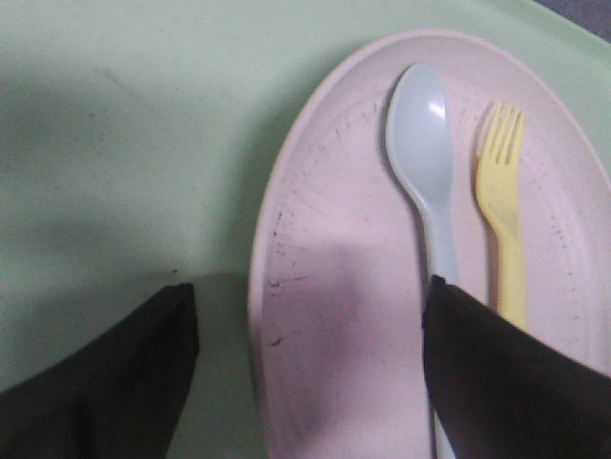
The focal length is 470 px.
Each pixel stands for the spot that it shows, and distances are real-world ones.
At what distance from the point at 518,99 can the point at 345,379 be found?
13.4 centimetres

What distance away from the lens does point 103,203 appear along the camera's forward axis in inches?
4.70

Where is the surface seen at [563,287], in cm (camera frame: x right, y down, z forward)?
(12.0, 3.7, 21.9)

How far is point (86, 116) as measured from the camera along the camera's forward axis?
0.120 meters

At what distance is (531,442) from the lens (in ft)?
0.238

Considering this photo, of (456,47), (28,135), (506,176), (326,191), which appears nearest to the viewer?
(28,135)

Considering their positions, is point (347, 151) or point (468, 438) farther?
point (347, 151)

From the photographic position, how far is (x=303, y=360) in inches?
5.56

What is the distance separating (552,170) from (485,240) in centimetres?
4.6

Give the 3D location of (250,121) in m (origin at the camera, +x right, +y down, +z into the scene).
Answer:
(-0.017, -0.027, 0.147)

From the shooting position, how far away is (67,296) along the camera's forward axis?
0.112 m

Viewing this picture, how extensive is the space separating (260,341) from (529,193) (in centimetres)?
15.2

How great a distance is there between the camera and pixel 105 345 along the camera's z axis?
0.084 metres

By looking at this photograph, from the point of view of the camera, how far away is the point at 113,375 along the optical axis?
0.077 meters

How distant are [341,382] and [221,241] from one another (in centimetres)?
6.0

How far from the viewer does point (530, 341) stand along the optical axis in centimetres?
8.3

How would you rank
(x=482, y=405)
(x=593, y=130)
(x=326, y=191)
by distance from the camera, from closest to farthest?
(x=482, y=405), (x=326, y=191), (x=593, y=130)

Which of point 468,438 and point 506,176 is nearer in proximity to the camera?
point 468,438

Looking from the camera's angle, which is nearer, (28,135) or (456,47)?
(28,135)

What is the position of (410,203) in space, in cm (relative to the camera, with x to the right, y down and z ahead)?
(3.9, -0.2, 17.6)

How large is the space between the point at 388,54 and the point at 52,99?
102 mm

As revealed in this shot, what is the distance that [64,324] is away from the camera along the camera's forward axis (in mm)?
111

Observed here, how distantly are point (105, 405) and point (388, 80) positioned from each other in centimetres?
13.6
